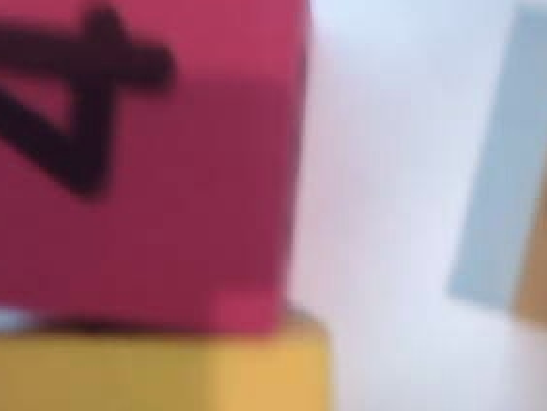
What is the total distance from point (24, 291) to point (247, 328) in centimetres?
2.8

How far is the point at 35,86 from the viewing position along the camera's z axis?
10.9 centimetres

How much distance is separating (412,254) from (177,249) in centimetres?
6.1

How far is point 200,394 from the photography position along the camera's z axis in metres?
0.108

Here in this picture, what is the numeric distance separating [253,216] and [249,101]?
1.4cm

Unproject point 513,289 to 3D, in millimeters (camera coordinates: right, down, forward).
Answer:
(42, 15, 155)

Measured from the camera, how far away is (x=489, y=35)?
0.516 feet

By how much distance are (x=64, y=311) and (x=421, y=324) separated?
0.071 m

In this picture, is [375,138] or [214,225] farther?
[375,138]

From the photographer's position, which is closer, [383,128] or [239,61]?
[239,61]

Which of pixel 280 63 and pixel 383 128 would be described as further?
pixel 383 128

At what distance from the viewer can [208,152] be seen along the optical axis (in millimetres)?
108

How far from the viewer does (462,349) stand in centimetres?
15.5

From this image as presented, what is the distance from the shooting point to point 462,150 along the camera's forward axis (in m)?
0.157

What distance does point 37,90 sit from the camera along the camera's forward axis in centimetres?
10.9

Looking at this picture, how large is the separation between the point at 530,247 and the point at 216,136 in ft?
0.225

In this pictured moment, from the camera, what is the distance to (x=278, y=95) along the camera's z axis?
0.108 meters

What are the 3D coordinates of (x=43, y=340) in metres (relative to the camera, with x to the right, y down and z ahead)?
(-0.029, 0.017, 0.109)

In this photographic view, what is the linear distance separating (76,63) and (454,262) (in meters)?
0.078

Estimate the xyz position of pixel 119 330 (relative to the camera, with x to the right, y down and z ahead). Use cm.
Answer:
(-2.0, 1.7, 11.5)

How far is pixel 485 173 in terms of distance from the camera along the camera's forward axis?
0.156 metres
